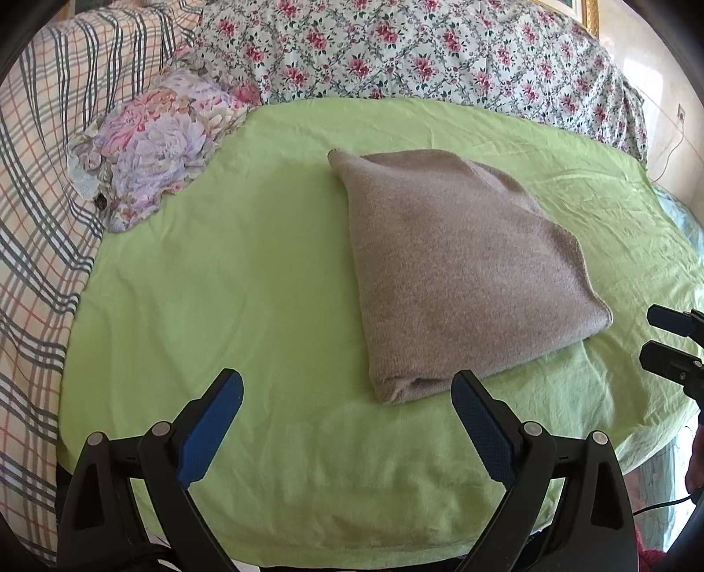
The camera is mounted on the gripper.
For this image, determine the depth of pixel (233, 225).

32 cm

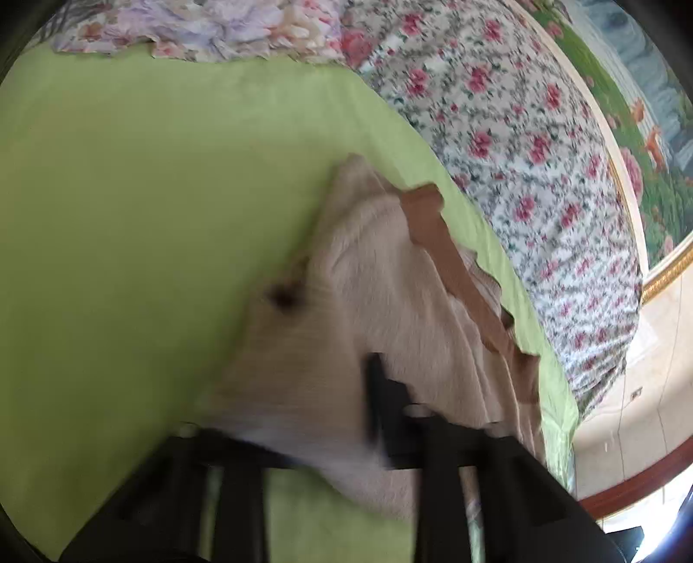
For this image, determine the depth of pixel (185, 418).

8 cm

